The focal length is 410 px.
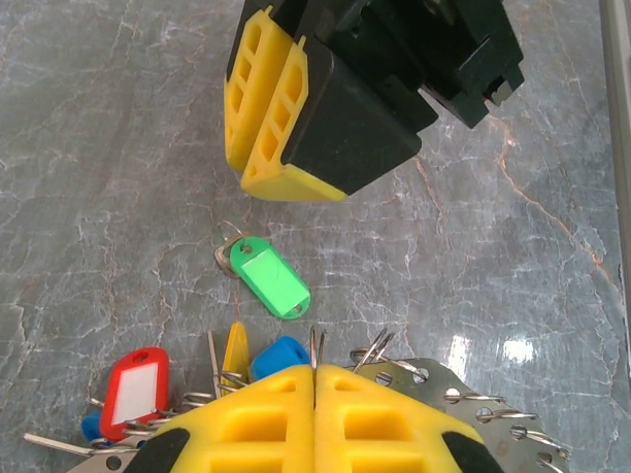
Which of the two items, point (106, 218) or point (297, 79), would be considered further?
point (106, 218)

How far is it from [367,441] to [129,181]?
7.88 inches

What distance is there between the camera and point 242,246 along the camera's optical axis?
0.205 metres

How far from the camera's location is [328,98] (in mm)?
122

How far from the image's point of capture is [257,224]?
8.55 inches

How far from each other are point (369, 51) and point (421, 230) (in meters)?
0.130

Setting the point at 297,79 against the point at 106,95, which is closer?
the point at 297,79

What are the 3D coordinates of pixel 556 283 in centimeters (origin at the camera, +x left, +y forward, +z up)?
(-13.6, 23.0, -2.7)

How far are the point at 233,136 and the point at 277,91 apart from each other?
1.35 inches

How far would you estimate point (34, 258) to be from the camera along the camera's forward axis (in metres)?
0.187

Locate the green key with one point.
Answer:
[274,279]

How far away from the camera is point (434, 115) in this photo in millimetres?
154

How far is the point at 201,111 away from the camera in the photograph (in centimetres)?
25.3

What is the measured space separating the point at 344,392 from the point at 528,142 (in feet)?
0.903

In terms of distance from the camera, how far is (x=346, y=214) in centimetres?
23.0

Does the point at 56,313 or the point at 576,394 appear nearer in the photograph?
the point at 56,313

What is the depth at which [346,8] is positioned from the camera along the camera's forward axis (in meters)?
0.112

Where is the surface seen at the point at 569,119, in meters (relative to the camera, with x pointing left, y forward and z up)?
(-0.196, 0.313, 0.091)

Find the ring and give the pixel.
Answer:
(428, 377)
